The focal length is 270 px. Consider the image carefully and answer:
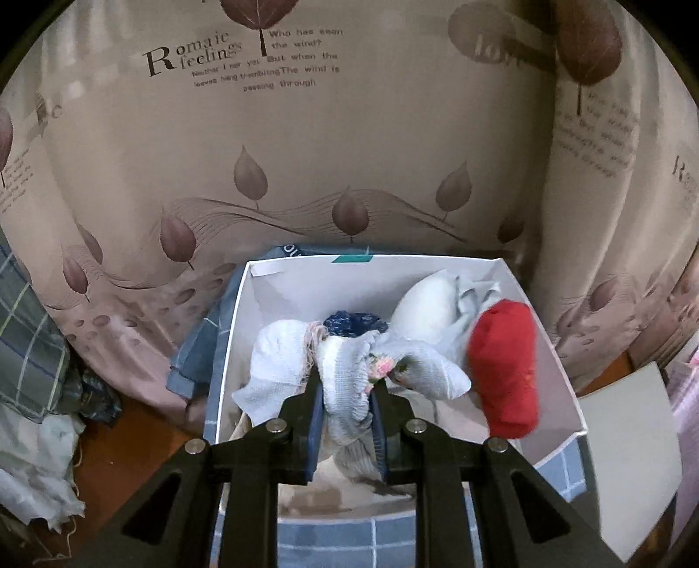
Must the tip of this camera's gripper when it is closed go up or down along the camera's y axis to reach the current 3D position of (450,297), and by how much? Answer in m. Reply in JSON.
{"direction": "up", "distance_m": 0.037}

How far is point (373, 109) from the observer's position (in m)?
0.260

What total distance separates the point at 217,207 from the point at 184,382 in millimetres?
322

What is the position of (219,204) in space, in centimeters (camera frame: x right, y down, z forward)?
(-19.6, -14.8, 36.6)

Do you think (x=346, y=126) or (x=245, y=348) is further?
(x=346, y=126)

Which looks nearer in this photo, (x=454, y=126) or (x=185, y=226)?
(x=454, y=126)

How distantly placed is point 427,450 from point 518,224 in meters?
0.450

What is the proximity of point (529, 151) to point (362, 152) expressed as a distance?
0.786 ft

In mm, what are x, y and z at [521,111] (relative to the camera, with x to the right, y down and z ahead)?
(224, -240, 220)

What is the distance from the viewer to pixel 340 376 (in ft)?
0.308

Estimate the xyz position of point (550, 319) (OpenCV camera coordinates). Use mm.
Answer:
(302, 29, 309)

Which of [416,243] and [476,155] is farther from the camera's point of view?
[416,243]

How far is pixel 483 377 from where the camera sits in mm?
181

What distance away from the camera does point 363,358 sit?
9.4 cm

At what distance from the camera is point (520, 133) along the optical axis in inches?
9.74

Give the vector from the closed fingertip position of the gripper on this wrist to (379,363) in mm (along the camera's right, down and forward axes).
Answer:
(13, -12, -36)

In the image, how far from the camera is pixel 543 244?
0.279 m

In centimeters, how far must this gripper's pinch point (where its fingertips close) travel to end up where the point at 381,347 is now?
3.8

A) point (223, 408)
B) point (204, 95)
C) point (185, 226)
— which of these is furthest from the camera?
point (185, 226)

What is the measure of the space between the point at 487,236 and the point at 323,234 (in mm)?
284

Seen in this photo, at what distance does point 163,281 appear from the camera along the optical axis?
385mm

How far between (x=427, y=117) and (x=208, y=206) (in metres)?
0.338

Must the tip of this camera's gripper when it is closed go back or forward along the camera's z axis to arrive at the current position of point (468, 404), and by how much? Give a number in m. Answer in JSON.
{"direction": "forward", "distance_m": 0.078}

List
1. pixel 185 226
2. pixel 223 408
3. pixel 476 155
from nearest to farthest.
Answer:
1. pixel 223 408
2. pixel 476 155
3. pixel 185 226

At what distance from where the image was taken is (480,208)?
0.365 metres

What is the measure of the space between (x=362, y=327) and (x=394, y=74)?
30.2 cm

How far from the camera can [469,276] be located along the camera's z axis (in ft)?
0.979
